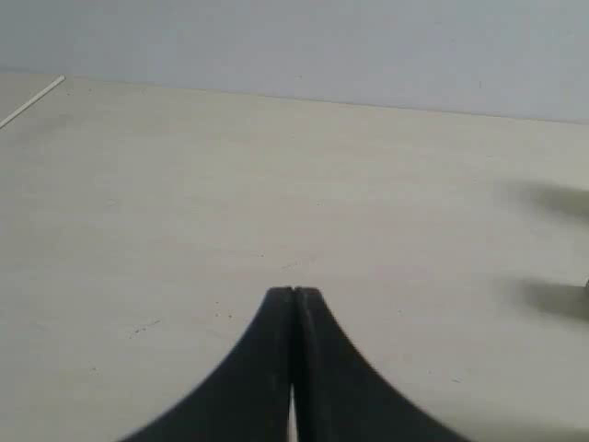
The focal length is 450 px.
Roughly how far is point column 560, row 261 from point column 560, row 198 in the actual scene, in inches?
around 4.3 inches
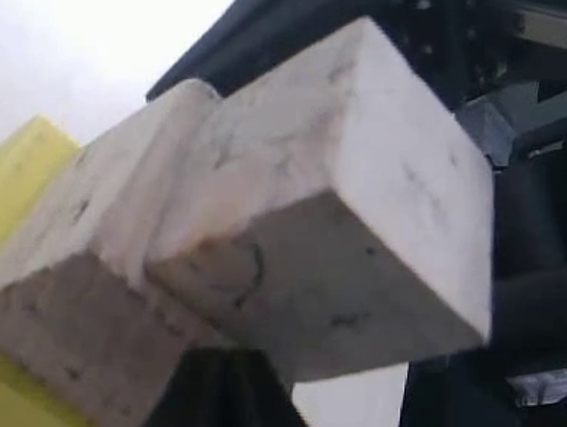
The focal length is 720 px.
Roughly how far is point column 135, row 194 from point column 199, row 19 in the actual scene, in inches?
around 13.8 inches
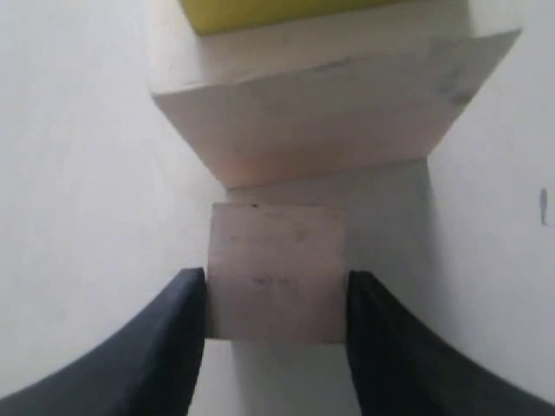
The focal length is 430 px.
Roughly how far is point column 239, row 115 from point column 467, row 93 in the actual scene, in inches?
around 2.3 inches
